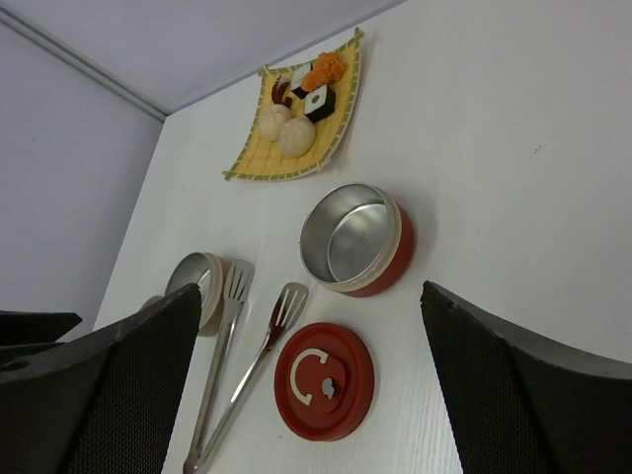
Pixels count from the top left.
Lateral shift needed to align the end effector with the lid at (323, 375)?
Right: 1.2cm
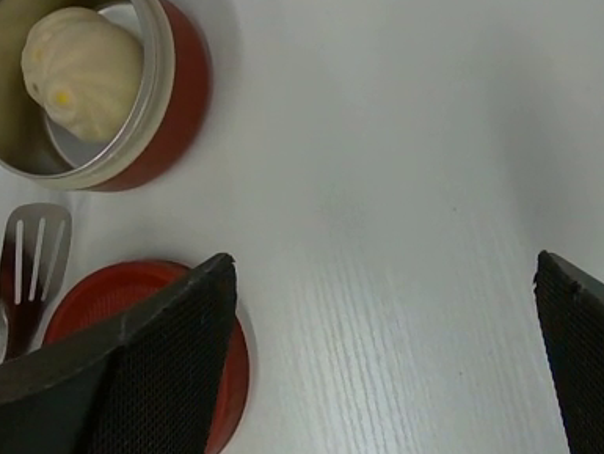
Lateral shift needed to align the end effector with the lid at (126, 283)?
Left: 13.6cm
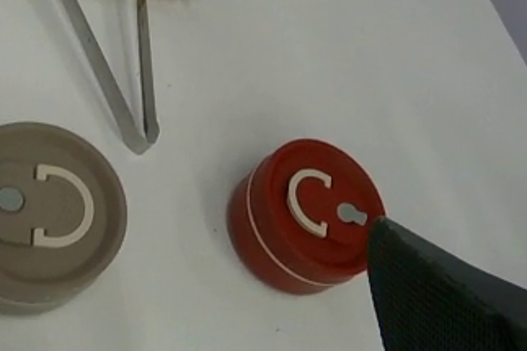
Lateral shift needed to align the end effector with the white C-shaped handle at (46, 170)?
Left: 8.4cm
